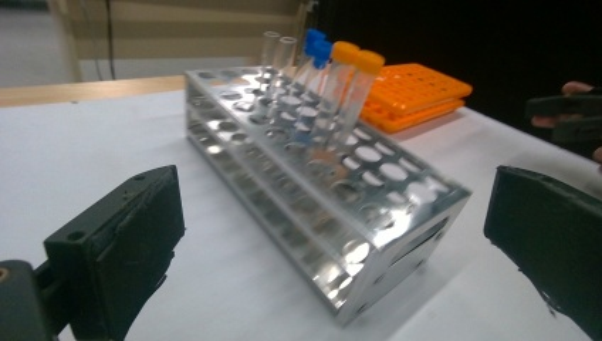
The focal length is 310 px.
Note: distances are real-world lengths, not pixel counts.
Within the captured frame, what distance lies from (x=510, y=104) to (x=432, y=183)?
1038 mm

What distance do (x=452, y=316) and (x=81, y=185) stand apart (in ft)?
0.986

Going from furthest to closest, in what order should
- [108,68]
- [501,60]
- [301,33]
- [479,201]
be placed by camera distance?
1. [301,33]
2. [108,68]
3. [501,60]
4. [479,201]

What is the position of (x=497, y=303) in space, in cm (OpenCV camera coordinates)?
(14.9, 10.0, 23.0)

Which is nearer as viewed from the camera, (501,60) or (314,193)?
(314,193)

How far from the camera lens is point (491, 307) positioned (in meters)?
0.226

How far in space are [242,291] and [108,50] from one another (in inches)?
59.21

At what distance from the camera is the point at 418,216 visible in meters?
0.177

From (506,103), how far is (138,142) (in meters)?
1.134

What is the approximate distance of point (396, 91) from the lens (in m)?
0.444

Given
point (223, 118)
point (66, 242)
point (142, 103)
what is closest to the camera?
point (66, 242)

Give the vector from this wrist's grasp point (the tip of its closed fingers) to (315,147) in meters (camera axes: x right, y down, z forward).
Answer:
(0.001, -0.018, 0.105)

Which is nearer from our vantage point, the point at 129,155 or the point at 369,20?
the point at 129,155

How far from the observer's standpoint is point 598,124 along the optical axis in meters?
0.328

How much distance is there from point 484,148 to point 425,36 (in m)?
0.929

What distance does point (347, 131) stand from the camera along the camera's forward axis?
24.9 centimetres

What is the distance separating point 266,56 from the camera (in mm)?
316

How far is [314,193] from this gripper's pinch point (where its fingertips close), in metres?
0.068

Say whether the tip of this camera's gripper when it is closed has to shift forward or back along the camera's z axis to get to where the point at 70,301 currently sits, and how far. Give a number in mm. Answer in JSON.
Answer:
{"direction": "back", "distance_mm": 54}

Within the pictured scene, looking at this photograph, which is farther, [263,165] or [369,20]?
[369,20]

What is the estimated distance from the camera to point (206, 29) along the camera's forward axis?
5.094 ft

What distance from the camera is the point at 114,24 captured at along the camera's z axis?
4.267ft

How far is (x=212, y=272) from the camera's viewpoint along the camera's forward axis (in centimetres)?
20.7

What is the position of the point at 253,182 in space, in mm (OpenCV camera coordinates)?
(-40, 10, 260)

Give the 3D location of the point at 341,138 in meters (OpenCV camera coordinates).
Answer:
(0.031, -0.025, 0.236)

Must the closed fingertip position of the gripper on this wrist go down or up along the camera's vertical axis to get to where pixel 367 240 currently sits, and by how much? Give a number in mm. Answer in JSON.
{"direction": "down", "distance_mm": 34}

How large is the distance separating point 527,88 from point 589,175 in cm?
66.2
